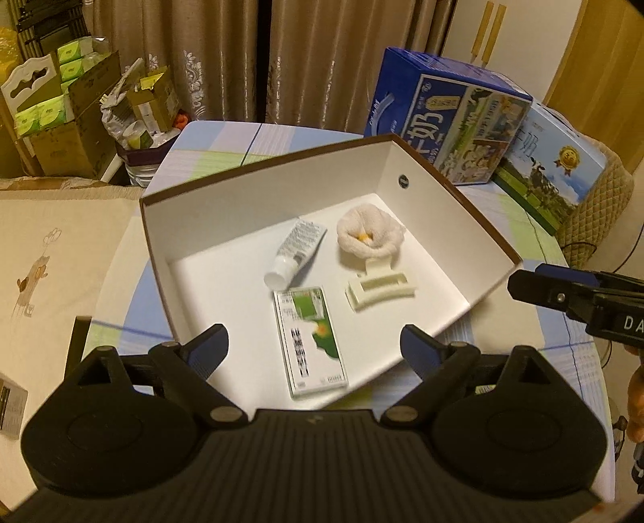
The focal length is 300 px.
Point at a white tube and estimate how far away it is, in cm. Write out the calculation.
Position in the image: (300, 244)
Edges: (280, 246), (305, 263)
Apparent size = √((305 − 280)² + (263 − 246)²) = 30 px
Real size ≈ 3.5 cm
Distance from the camera = focal length × real size ÷ apparent size = 300 × 3.5 ÷ 30 = 35.0 cm
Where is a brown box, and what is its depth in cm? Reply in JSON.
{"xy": [155, 106], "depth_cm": 78.8}
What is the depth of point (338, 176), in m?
0.400
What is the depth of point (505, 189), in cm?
55.2
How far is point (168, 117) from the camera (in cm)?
87.4
